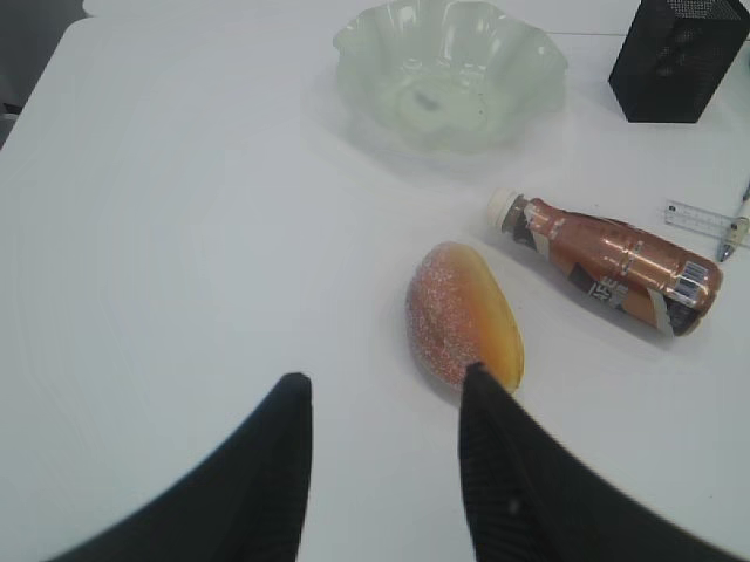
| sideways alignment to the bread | Right 0.05 m. |
